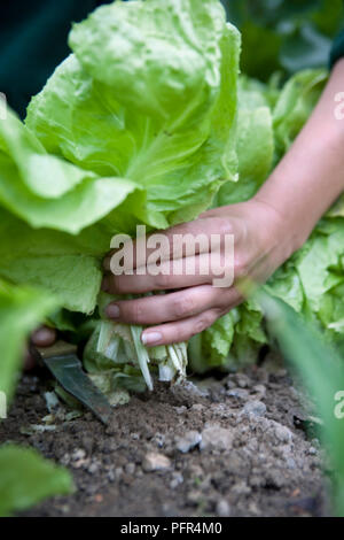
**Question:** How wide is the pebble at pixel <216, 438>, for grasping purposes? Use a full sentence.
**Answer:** The real width of the pebble at pixel <216, 438> is roughly 2.2 centimeters.

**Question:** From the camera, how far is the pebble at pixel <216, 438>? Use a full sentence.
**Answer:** From the lens, the pebble at pixel <216, 438> is about 63.1 centimeters away.

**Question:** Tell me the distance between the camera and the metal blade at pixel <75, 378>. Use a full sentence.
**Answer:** The camera is separated from the metal blade at pixel <75, 378> by 70.4 centimeters.

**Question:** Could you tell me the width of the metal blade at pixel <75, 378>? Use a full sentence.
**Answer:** The metal blade at pixel <75, 378> is approximately 2.1 centimeters in width.

